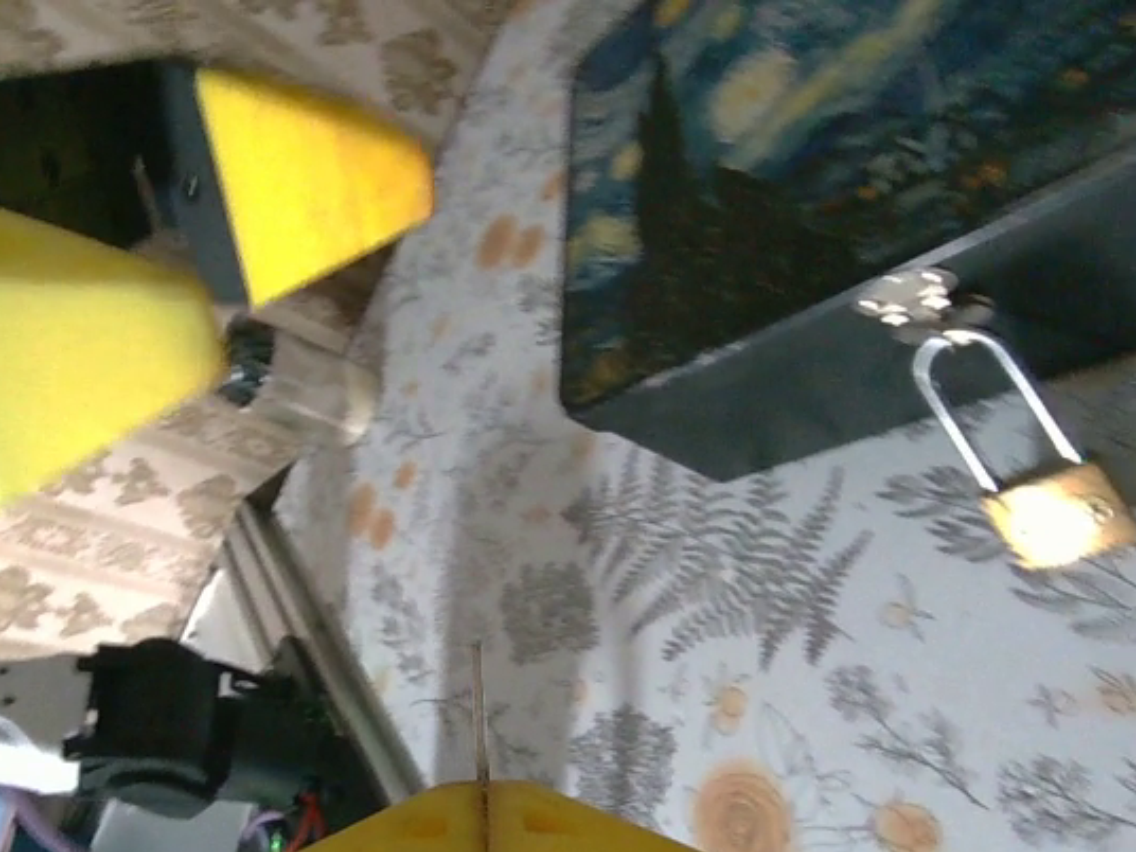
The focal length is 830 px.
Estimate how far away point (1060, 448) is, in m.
0.218
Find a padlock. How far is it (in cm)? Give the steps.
Position in the image: (1058, 513)
Endpoints: (932, 334), (1089, 556)
Apparent span = sqrt((1089 - 932)^2 + (556 - 334)^2) = 272 px
Real span ≈ 7.2 cm
Distance from the camera = focal length * real span / apparent span = 830 * 7.2 / 272 = 22.0 cm
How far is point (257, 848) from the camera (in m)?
0.544
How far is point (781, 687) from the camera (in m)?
0.291
